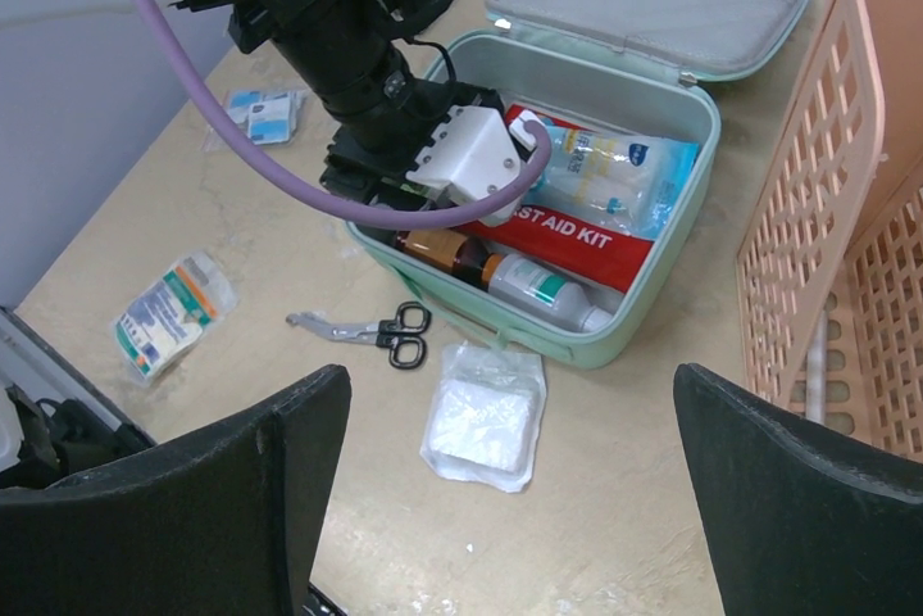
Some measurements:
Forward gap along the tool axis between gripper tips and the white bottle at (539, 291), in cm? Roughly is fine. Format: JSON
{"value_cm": 20}

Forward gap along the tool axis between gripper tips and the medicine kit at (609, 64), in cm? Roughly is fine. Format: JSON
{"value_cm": 36}

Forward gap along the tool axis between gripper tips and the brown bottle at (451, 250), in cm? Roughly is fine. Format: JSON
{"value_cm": 25}

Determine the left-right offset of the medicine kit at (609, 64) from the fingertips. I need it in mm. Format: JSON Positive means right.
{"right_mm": 77}

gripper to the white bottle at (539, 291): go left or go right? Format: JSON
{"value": "right"}

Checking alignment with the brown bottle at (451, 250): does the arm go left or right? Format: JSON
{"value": "left"}

